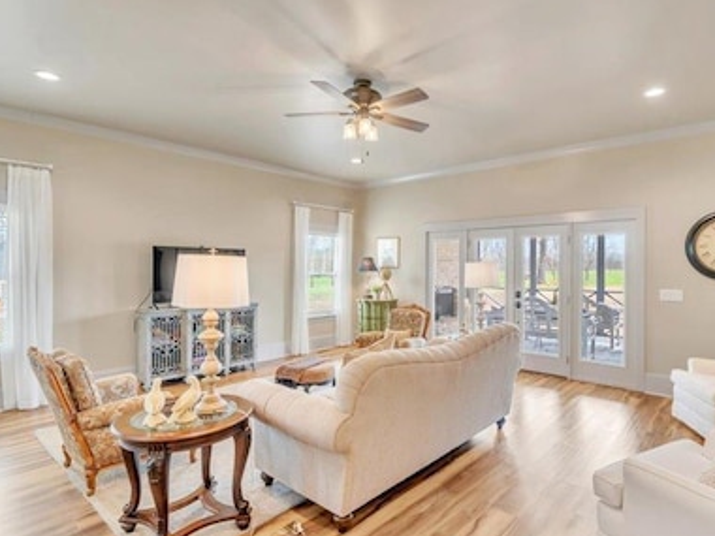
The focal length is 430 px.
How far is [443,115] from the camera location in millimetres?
4222

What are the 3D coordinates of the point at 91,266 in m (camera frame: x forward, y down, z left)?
(5.03, -0.01, 2.84)

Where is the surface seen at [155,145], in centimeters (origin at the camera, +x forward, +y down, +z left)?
(543, -145, 234)

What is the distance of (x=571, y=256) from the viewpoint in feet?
16.7

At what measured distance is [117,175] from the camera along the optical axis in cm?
520

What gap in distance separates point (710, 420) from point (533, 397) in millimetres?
1643

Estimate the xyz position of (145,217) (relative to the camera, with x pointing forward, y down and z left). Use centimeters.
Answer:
(540, -59, 244)

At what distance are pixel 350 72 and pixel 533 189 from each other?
10.6 ft

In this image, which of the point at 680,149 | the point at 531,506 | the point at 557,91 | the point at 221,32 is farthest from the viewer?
the point at 680,149

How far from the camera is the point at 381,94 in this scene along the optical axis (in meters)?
3.64

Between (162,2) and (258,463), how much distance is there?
283 cm

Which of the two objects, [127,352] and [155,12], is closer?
[155,12]

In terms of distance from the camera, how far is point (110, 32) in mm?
2992

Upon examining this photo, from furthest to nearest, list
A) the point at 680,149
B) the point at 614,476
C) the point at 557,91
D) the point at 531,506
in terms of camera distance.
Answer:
the point at 680,149
the point at 557,91
the point at 531,506
the point at 614,476

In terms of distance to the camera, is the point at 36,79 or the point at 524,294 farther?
the point at 524,294

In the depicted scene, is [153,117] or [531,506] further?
[153,117]

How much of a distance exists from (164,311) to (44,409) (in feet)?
4.61

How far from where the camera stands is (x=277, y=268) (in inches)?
263

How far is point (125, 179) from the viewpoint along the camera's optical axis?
525 centimetres

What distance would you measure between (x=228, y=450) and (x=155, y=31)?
2971 mm

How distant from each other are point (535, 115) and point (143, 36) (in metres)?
3.33

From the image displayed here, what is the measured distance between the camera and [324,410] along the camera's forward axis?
2275 mm

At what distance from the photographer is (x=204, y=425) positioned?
2201mm
